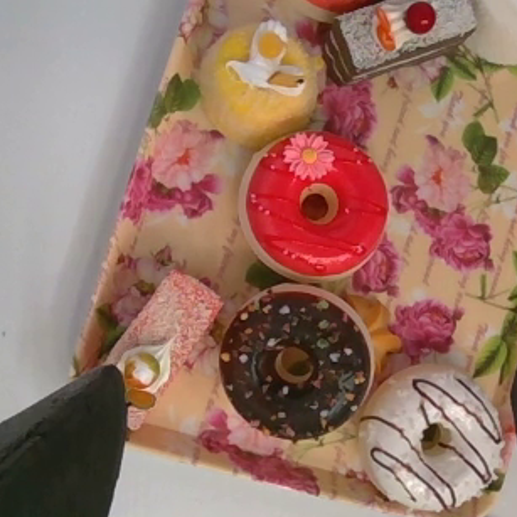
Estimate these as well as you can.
Prompt: If something struck the floral-patterned rectangular tray at pixel column 479, row 132 on its right as seen in the photo, would the floral-patterned rectangular tray at pixel column 479, row 132 move toward the edge or the middle of the frame?
Response: The middle

Prompt: Is the floral-patterned rectangular tray at pixel column 479, row 132 neither left of the centre nor in the exact middle of the photo?
Response: Yes

